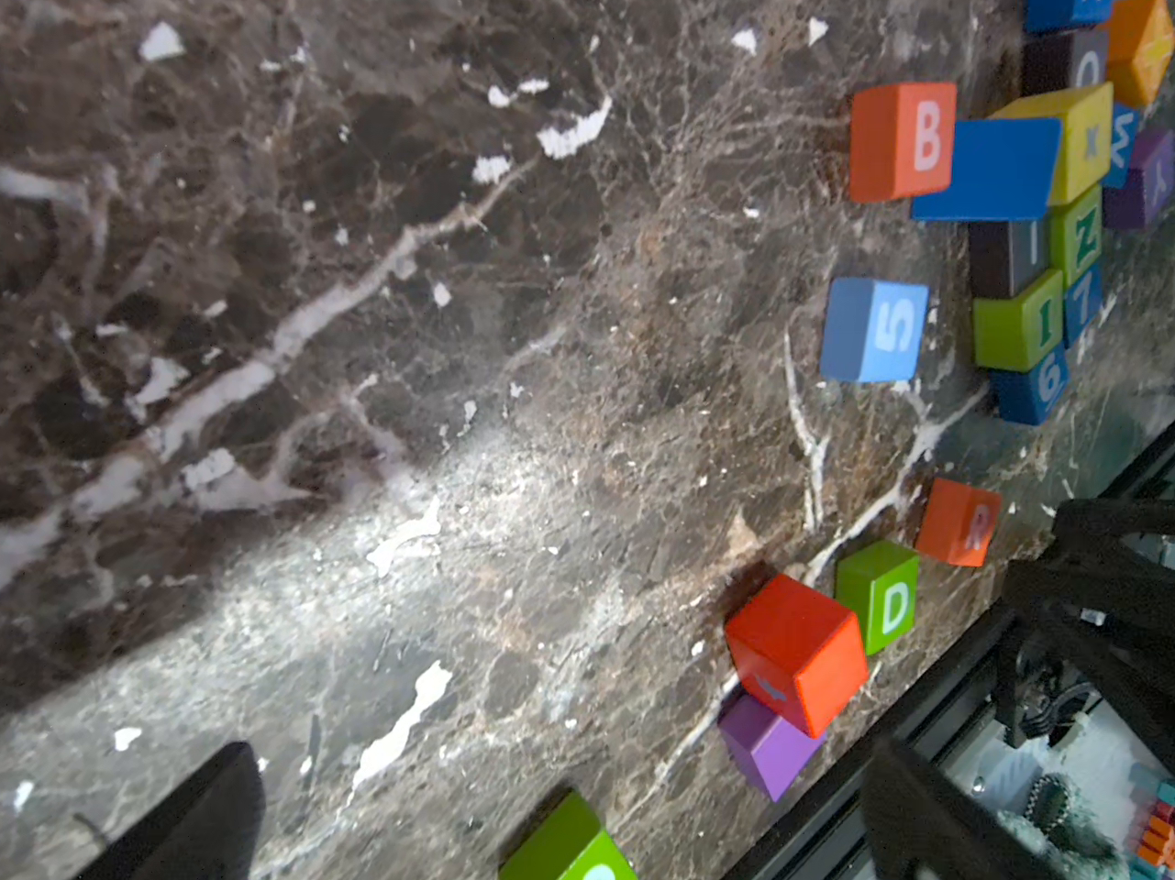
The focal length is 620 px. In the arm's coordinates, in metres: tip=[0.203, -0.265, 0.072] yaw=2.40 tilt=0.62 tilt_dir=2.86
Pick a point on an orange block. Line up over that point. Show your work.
Orange block: at (792, 632)
Spot straight below the gripper: (427, 612)
Error right in the image ≈ 0.108 m
Error up in the image ≈ -0.030 m
Image right, in the arm's axes = (cos(yaw), sin(yaw)) = (cos(2.40), sin(2.40)) = (-0.737, 0.675)
Image up, in the arm's axes = (-sin(yaw), cos(yaw)) = (-0.675, -0.737)
Move = error right · image right + error up · image up = 0.108 · (-0.737, 0.675) + (-0.030) · (-0.675, -0.737) = (-0.059, 0.095) m
Goal = tip + move = (0.203, -0.265) + (-0.059, 0.095) = (0.144, -0.170) m
Length of the move = √((-0.059)² + 0.095²) = 0.112 m
Lined up already (within 0.02 m)? 0.112 ≥ 0.02, so no
